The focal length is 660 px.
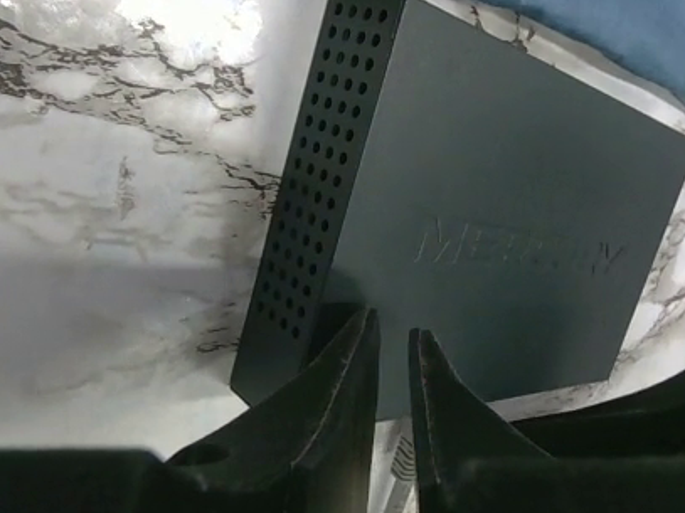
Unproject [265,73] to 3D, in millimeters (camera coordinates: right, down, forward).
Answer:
(-16, -39, 144)

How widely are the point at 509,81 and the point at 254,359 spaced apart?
9.1 centimetres

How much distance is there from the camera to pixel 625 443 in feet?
0.692

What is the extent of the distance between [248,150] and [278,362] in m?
0.048

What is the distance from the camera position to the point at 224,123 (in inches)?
5.62

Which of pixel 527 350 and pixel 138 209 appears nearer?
pixel 138 209

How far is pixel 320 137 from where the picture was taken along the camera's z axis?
14.6 cm

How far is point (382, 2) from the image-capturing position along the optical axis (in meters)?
0.135

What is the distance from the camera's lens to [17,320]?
0.131m

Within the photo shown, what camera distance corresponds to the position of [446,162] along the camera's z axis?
15.3 centimetres

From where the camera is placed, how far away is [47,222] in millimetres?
129

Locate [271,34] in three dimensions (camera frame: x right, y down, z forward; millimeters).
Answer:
(-15, -47, 142)

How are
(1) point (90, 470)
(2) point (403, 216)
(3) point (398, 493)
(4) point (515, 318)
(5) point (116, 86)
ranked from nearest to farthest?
(1) point (90, 470), (5) point (116, 86), (2) point (403, 216), (4) point (515, 318), (3) point (398, 493)

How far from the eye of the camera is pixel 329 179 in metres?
0.143

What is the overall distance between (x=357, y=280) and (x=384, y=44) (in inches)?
1.99

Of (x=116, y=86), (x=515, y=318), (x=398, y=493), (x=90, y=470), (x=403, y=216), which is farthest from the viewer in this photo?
(x=398, y=493)

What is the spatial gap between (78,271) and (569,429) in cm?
15.8

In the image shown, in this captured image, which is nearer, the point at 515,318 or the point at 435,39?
the point at 435,39

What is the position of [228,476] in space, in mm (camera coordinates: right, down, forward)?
(-12, 23, 69)

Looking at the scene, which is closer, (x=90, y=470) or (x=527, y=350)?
(x=90, y=470)

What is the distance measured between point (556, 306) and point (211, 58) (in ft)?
0.429

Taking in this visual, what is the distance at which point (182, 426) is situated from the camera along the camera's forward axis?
164mm

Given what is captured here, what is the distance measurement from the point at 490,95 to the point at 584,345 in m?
0.114
